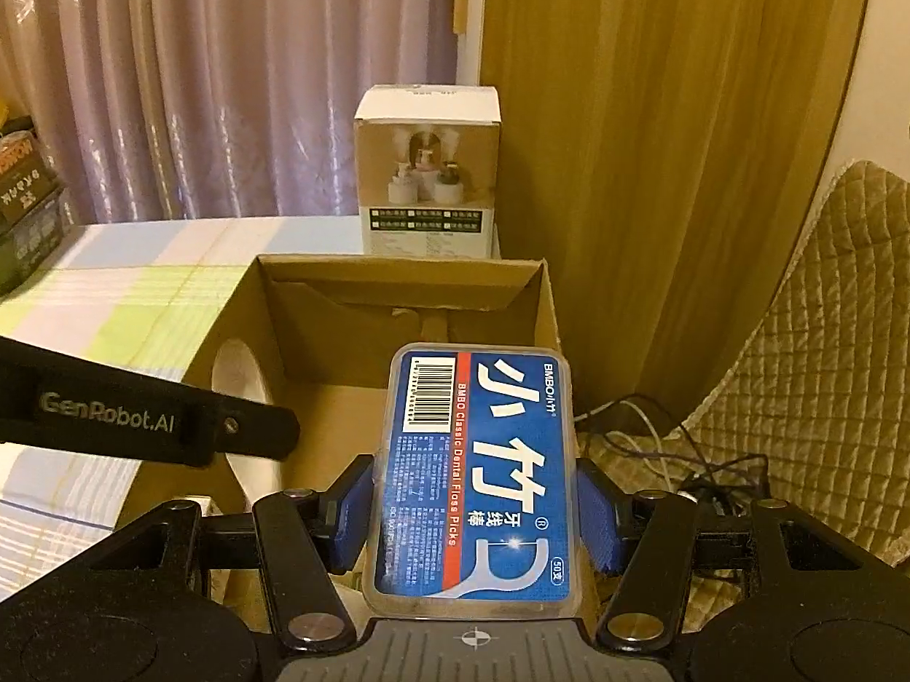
Operator: Does the blue label at 474,521 measure less than 70 mm from side to side? Answer yes or no.
Robot: yes
Operator: So how far away from us is the blue label at 474,521 in this picture? Answer in mm. A rough figure will do.
Robot: 112 mm
